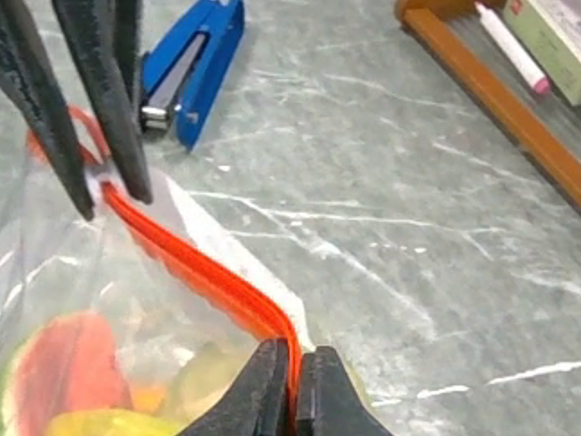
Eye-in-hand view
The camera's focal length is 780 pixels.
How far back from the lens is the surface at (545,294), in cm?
48.8 centimetres

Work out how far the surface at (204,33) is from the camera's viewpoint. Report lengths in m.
0.595 metres

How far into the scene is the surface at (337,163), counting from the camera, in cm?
55.2 centimetres

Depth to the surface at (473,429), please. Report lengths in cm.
42.5 centimetres

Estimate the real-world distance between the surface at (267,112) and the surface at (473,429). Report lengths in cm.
27.6 centimetres

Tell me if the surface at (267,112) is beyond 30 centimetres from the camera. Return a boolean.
true

